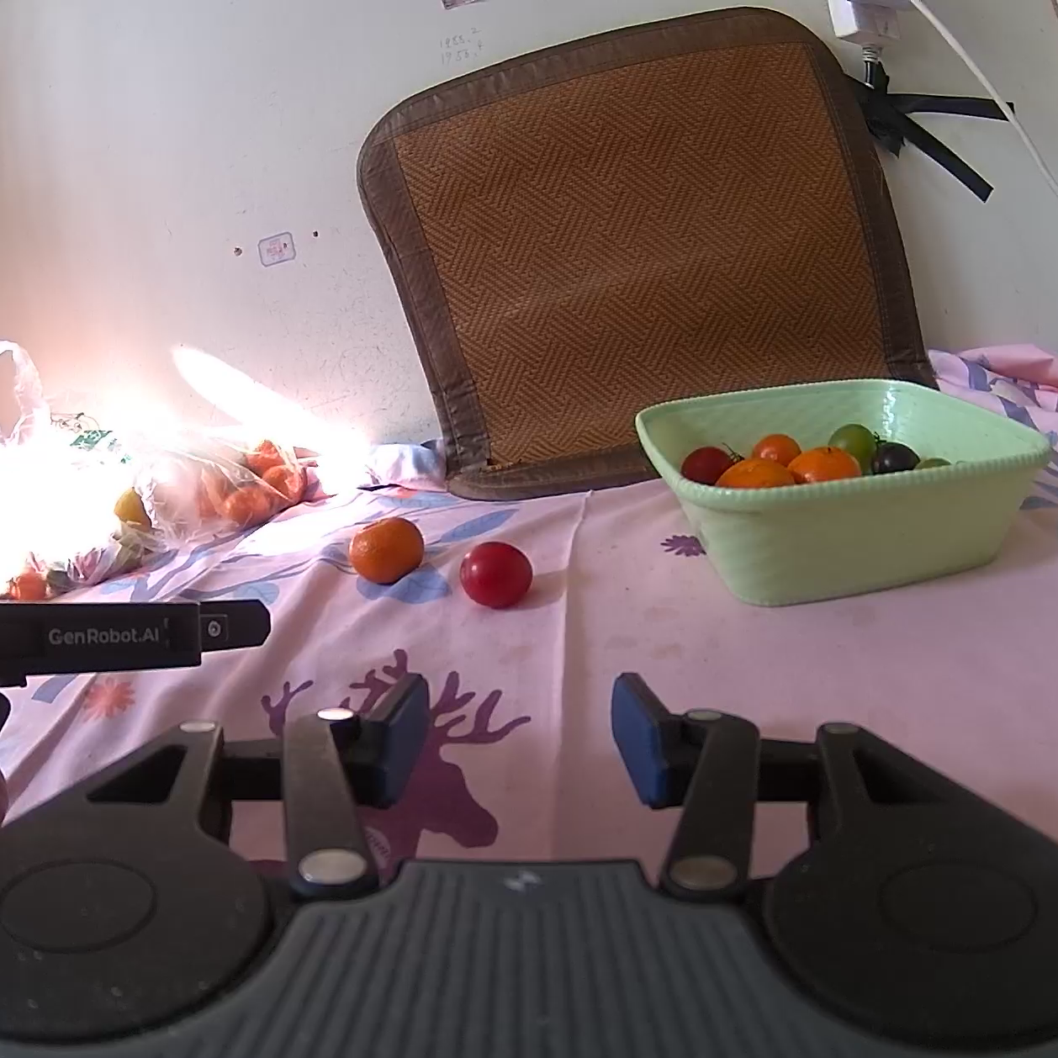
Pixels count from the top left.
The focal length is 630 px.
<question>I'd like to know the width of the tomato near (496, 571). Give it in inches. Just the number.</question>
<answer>1.1</answer>
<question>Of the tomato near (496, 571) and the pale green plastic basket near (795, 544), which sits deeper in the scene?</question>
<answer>tomato</answer>
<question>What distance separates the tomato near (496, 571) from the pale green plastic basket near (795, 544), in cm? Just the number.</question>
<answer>12.1</answer>
